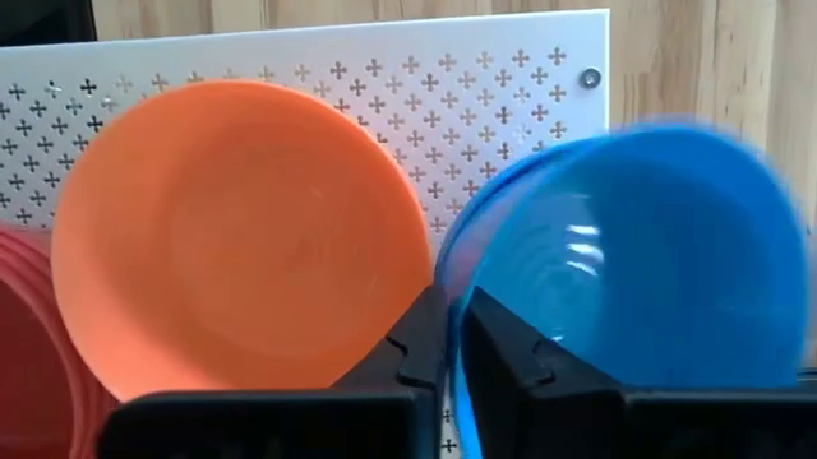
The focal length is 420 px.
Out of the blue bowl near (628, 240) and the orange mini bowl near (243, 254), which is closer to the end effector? blue bowl
